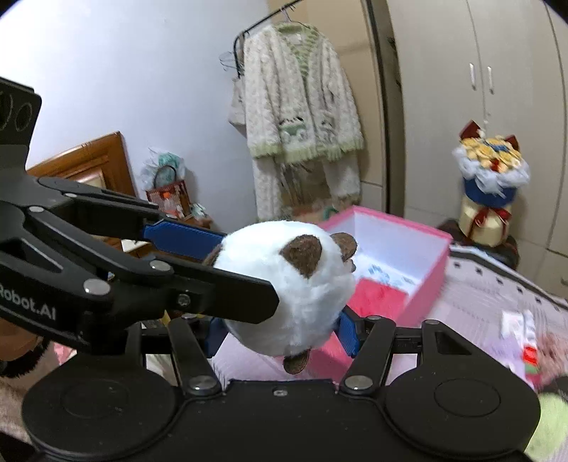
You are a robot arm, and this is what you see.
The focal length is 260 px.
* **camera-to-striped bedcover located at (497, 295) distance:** 373 mm
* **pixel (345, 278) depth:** 116 mm
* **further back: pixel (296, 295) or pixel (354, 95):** pixel (354, 95)
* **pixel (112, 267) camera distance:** 68 mm
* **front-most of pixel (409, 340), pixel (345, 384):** pixel (345, 384)
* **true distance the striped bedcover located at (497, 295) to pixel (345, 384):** 513 mm
